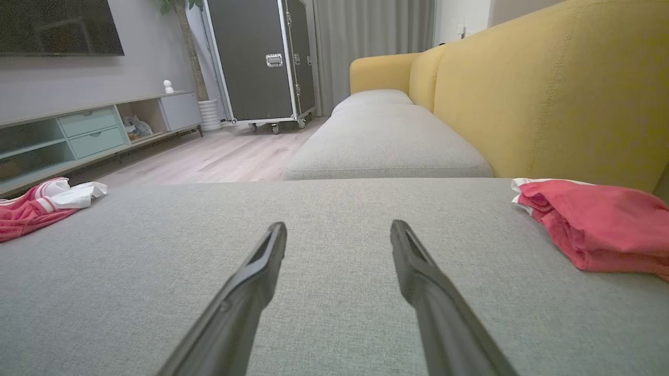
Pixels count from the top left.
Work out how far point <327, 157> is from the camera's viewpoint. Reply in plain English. It's roughly 71.4 centimeters from the lens.
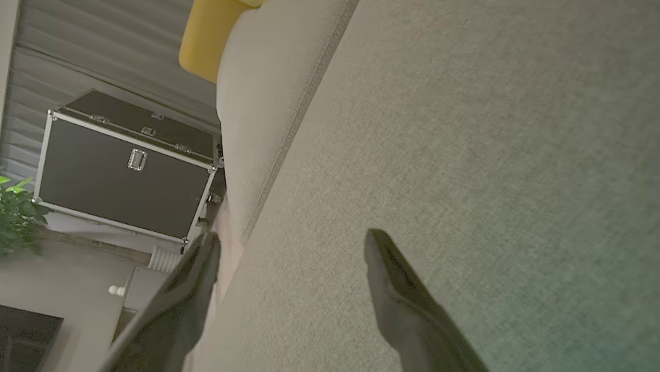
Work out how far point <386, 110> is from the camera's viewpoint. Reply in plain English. It's roughly 24.2 centimeters from the lens.
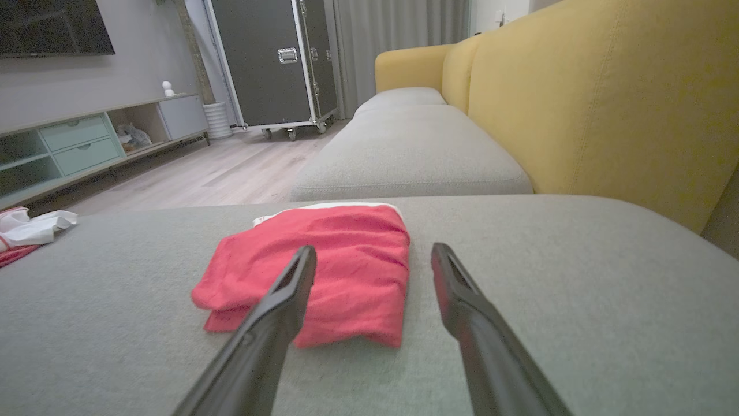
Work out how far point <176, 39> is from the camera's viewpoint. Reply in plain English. It's roughly 282.5 centimeters from the lens.
